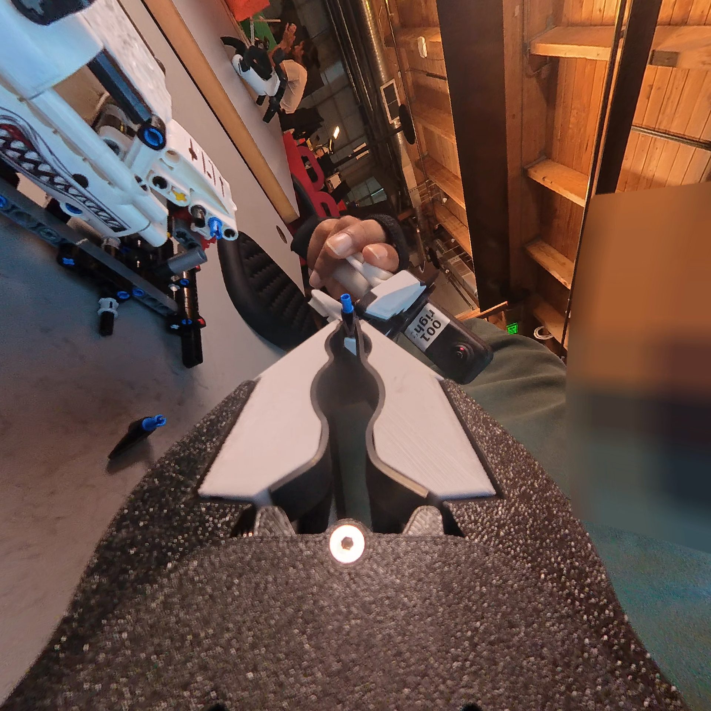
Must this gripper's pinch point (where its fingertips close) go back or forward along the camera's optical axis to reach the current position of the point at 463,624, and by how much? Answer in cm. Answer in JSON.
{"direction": "back", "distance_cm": 11.0}

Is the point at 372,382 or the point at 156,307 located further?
the point at 156,307

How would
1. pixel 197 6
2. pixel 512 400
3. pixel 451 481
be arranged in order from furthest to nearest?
pixel 197 6 > pixel 512 400 > pixel 451 481

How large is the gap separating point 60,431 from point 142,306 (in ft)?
0.27

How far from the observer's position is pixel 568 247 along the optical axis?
4.03m

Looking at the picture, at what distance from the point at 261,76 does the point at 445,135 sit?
5.46 meters

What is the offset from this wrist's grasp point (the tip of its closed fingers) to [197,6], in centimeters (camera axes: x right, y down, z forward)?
(-29.3, -63.3, 40.1)

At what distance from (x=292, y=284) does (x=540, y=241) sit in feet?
17.23

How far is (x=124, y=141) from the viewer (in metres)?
0.10

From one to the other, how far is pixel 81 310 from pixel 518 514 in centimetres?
18.2

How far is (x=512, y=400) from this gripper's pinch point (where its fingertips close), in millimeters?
261

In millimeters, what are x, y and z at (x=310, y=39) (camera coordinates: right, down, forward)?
(-635, -4463, 4213)

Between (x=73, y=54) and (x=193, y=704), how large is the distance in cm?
13.6

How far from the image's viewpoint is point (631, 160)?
9.237 feet

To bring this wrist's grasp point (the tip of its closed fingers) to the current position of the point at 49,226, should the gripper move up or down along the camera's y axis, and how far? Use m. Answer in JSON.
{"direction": "up", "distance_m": 0.036}

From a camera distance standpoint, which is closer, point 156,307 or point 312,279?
point 156,307

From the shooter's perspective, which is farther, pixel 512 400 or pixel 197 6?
pixel 197 6

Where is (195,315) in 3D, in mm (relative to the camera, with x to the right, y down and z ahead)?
(-96, -24, 180)

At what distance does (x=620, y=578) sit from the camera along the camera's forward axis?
0.708 ft

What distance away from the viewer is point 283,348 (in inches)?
12.78

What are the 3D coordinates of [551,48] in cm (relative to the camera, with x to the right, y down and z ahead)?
(181.1, -283.9, 276.0)

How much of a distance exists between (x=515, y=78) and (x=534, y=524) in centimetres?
463.9

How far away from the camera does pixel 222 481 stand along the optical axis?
0.07 metres

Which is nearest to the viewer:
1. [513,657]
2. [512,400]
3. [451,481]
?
[513,657]

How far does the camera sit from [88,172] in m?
0.09

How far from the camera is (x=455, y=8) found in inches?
118.79

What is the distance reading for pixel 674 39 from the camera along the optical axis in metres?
2.03
